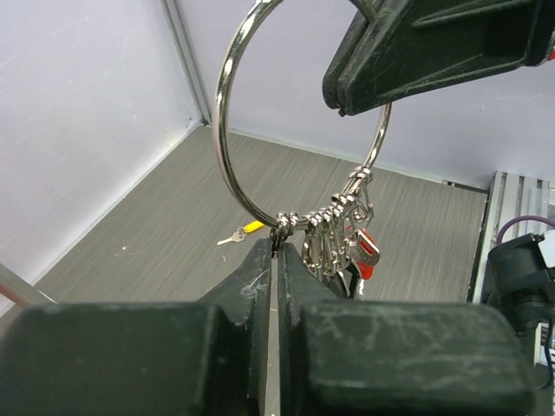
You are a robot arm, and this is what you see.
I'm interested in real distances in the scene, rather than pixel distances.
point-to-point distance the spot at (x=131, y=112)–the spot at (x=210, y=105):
9.1 inches.
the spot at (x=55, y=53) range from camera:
22.8 inches.
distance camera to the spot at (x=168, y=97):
32.6 inches.
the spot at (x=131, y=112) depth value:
29.4 inches.
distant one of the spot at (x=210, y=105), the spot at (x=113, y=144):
The spot at (x=210, y=105).
